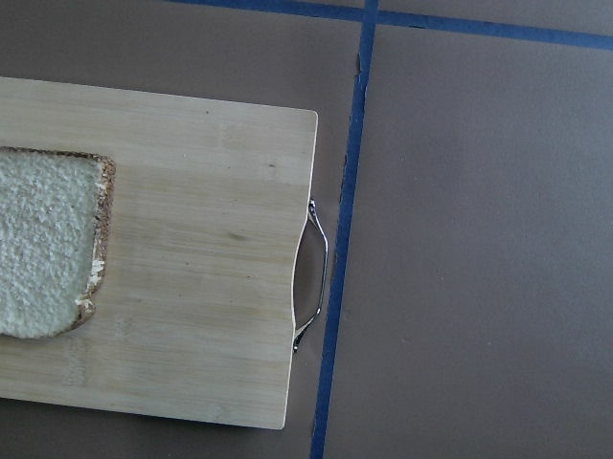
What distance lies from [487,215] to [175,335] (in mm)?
260

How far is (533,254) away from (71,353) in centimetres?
37.0

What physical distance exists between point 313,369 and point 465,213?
0.172 meters

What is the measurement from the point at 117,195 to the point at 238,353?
0.502 feet

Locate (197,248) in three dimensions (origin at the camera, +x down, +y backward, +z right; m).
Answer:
(0.015, -0.339, -0.084)

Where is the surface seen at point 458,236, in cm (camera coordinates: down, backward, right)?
(0.7, -34.9, 11.9)

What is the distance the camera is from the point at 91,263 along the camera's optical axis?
0.336m

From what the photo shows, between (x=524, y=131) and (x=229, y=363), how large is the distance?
0.960ft

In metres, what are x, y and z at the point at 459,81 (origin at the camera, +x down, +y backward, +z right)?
(-0.114, -0.344, 0.118)

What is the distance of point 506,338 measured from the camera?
1.153ft

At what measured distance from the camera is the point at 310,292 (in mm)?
350

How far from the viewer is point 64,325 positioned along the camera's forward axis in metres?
0.339

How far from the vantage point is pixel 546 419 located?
0.353m

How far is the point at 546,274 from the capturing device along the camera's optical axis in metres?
0.349

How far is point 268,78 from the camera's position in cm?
34.5

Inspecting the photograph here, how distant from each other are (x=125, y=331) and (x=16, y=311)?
3.32 inches

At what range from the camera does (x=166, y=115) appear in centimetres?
33.7

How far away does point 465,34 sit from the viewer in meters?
0.343
